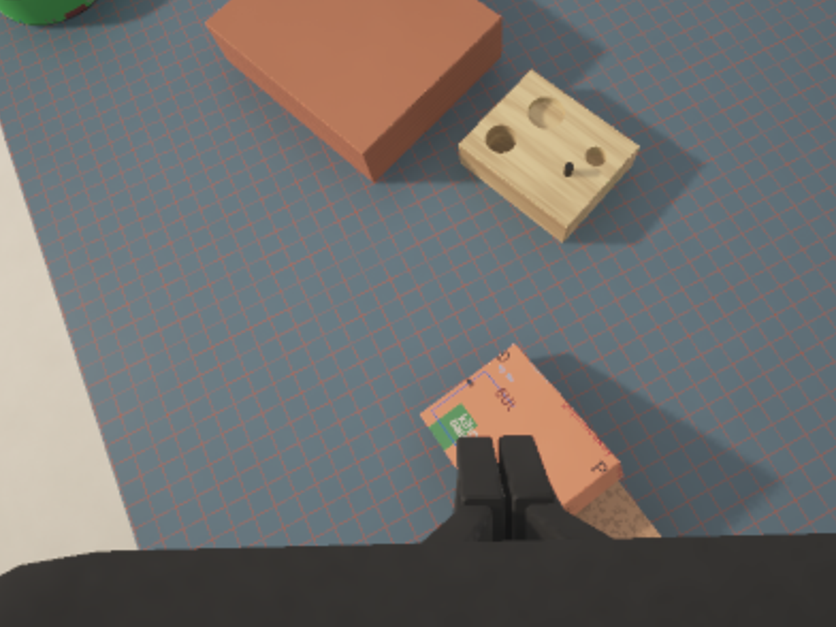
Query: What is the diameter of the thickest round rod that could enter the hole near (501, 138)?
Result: About 1.8 cm.
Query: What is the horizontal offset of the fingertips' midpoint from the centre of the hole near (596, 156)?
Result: About 18.0 cm.
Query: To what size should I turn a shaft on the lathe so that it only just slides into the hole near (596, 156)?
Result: About 1.2 cm.
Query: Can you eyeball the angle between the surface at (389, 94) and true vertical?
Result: About 90°.
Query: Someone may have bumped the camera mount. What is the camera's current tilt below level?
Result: About 75°.
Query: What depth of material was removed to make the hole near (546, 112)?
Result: About 0.5 cm.
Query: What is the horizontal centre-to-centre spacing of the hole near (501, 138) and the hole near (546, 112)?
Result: About 3.0 cm.
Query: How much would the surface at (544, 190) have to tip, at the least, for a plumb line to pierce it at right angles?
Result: About 1°.
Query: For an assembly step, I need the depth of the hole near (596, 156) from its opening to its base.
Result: About 0.9 cm.
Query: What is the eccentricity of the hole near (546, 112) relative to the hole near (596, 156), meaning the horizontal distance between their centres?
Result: About 3.8 cm.
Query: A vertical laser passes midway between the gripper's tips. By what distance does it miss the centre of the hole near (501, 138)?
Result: About 18.2 cm.
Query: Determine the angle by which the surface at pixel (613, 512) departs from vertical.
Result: About 90°.
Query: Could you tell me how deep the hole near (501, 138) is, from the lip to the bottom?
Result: About 2.1 cm.
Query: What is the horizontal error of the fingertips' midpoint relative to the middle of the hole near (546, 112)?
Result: About 20.1 cm.
